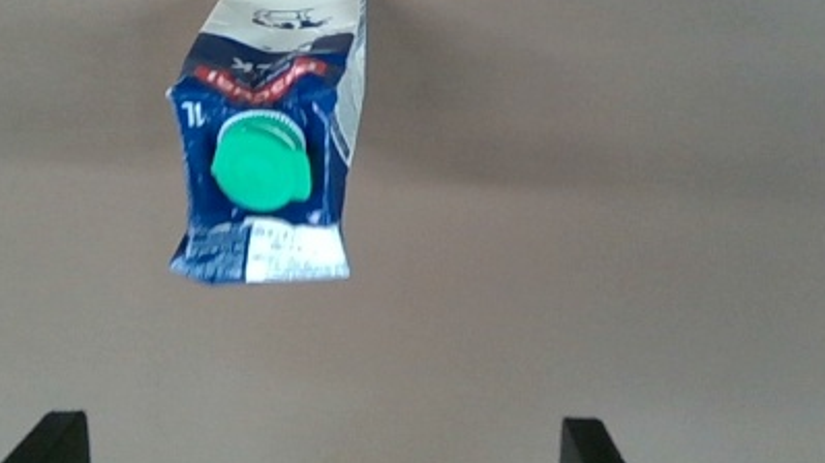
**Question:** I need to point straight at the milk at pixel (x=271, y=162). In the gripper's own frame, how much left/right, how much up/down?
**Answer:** Move 0.027 metres to the left and 0.041 metres up.

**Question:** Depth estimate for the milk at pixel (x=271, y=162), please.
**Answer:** That's 0.273 metres.

